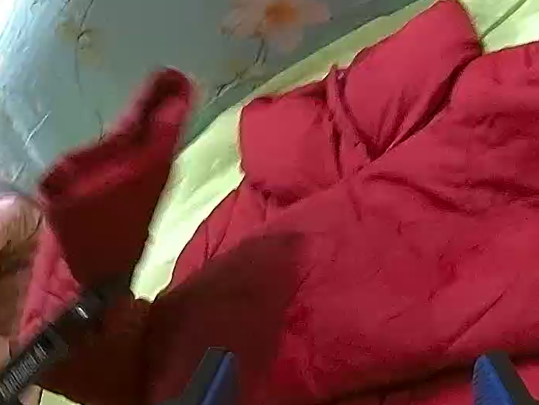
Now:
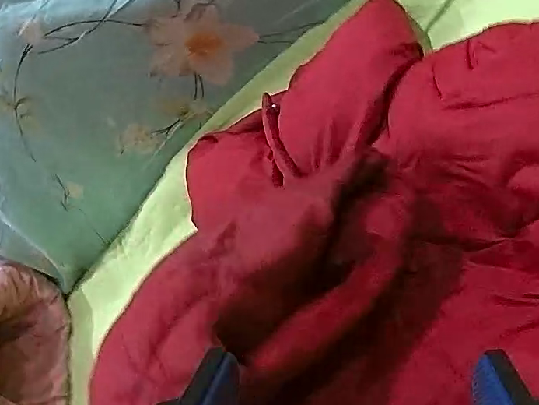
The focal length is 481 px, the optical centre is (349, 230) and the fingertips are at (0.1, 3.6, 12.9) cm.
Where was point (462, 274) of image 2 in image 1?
[507, 215]
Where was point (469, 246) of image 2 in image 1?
[515, 196]
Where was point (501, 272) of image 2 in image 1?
out of view
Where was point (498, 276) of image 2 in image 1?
[537, 218]
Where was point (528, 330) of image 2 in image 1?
out of view
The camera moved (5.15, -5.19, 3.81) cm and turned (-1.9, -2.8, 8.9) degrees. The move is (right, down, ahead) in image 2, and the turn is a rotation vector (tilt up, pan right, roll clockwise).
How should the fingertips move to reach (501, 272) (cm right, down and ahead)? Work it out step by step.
Same point in image 1: out of view, so can't triangulate
Estimated depth ≈ 19.2 cm
Right of the camera ≈ 6.3 cm
Down from the camera ≈ 1.7 cm
Offset = (right, down, depth) - fingertips = (6.3, 1.7, 19.2) - (0.1, 3.6, 12.9) = (6.2, -1.9, 6.3) cm
If I closed now, would that point be between the fingertips? no
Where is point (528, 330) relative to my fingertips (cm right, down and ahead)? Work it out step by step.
Same point in image 1: out of view, so can't triangulate
Estimated depth ≈ 16.8 cm
Right of the camera ≈ 6.7 cm
Down from the camera ≈ 3.7 cm
Offset = (right, down, depth) - fingertips = (6.7, 3.7, 16.8) - (0.1, 3.6, 12.9) = (6.6, 0.1, 3.9) cm
If I closed now, would that point be between the fingertips? no
